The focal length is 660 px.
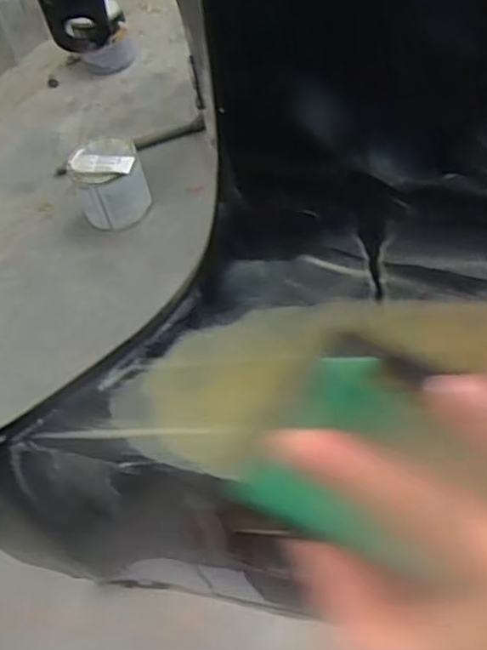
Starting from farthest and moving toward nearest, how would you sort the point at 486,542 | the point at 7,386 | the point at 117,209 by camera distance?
the point at 117,209 > the point at 7,386 > the point at 486,542

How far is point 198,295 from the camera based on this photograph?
0.225 m

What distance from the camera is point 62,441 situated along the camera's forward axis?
0.270 m

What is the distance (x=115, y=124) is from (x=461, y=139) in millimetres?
1953

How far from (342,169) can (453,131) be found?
1.39 inches

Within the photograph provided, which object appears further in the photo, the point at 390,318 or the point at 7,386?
the point at 7,386

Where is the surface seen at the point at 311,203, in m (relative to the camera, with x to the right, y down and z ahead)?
(0.022, -0.039, 0.211)

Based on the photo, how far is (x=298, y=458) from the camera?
20.7 cm

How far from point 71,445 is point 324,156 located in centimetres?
15.3

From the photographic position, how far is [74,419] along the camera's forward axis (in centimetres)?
26.1

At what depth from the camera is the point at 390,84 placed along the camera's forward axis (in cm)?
20.0

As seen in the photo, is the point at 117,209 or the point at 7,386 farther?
the point at 117,209

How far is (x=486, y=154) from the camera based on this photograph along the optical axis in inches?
8.04

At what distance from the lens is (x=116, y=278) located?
1465 millimetres

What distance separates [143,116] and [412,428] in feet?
6.382

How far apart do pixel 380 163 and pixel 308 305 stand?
5.2 cm

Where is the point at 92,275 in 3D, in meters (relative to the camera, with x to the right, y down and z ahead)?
(-0.339, -0.112, 1.483)

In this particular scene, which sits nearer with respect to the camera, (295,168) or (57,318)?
(295,168)

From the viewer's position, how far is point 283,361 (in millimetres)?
235

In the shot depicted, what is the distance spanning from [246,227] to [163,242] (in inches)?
52.61

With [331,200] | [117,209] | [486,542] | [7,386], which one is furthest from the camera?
[117,209]

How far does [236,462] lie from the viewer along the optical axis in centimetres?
26.6

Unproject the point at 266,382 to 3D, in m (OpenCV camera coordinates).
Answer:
(0.008, 0.021, 0.239)
